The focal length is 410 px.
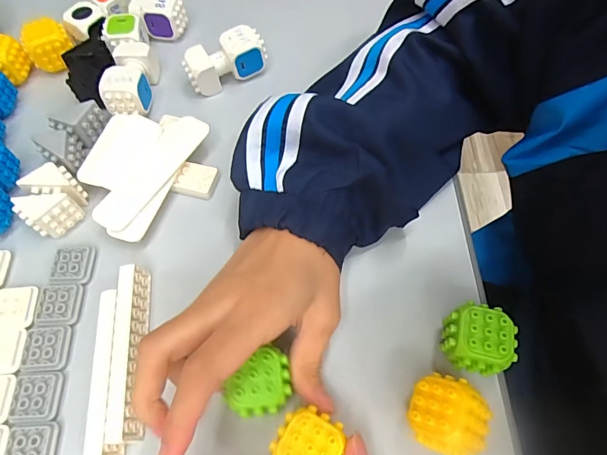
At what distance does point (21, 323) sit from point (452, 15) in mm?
353

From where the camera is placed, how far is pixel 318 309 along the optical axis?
23.1 cm

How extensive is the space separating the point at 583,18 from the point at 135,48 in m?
0.325

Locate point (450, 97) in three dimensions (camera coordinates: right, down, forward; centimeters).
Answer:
(10.5, -9.2, 29.1)

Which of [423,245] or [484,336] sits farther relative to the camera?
[423,245]

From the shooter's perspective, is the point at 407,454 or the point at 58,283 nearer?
the point at 407,454

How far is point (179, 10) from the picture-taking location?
14.81 inches

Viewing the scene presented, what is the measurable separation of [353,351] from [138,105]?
0.252 meters

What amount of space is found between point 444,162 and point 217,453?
243mm

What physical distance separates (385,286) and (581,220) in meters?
0.135

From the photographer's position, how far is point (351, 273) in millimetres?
283

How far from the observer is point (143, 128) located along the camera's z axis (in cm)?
32.4

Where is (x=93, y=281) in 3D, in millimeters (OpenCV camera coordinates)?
(-144, 37, 281)

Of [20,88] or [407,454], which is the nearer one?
[407,454]

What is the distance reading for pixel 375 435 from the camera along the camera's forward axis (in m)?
0.237

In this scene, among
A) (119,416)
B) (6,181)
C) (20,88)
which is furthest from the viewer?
(20,88)

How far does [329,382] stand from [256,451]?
0.189 ft

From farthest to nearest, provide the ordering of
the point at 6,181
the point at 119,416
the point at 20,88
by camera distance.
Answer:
the point at 20,88, the point at 6,181, the point at 119,416

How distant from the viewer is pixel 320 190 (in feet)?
0.816

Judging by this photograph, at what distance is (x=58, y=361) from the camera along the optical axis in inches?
9.97

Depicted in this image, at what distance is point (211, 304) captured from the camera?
20.6 centimetres

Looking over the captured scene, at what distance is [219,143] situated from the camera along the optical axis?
334mm

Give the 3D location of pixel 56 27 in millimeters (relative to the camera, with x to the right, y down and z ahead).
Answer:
(-212, -172, 353)
